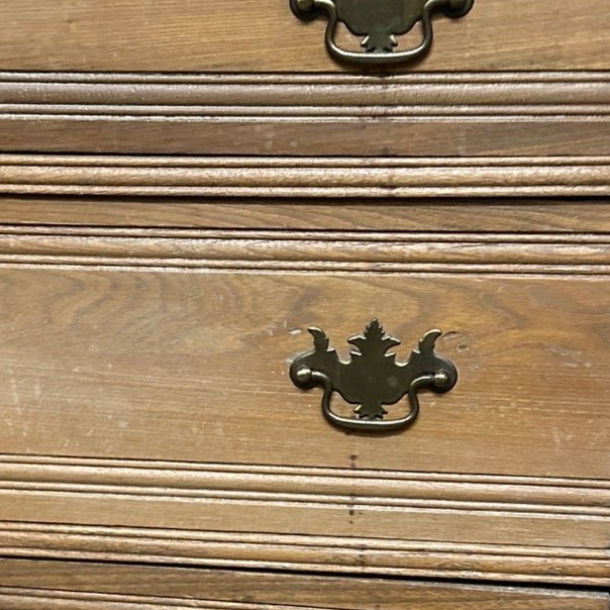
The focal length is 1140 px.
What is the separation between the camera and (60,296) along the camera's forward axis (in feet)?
2.85

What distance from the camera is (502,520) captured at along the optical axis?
34.7 inches

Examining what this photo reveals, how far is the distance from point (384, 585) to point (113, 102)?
1.40 feet

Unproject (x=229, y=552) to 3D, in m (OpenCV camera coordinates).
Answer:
(-0.06, 0.20, 0.89)

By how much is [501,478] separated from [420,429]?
73 mm

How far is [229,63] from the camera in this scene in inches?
33.0

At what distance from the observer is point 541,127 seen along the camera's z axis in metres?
0.84

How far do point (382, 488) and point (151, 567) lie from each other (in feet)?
0.65

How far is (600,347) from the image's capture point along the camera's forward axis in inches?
33.7

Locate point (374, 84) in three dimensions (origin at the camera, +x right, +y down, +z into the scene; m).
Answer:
(0.05, -0.15, 0.83)

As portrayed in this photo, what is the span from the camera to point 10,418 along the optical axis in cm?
89

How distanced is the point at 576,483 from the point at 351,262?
240 mm

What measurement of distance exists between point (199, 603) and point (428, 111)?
1.39 ft

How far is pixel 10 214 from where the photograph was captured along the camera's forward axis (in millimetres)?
865

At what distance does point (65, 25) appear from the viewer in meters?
0.84

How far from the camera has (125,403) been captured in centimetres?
88

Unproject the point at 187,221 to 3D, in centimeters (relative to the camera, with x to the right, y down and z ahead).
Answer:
(-9, -6, 86)

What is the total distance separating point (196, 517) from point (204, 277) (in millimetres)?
193
